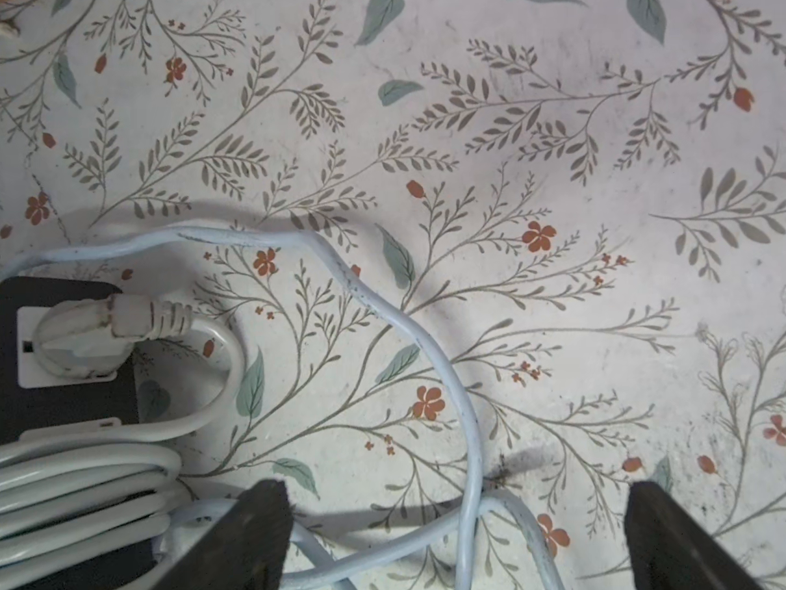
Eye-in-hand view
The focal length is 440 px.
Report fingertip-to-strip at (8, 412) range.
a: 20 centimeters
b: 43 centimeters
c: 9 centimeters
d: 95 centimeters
a: 20 centimeters

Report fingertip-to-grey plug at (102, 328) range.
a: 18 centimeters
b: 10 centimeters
a: 18 centimeters

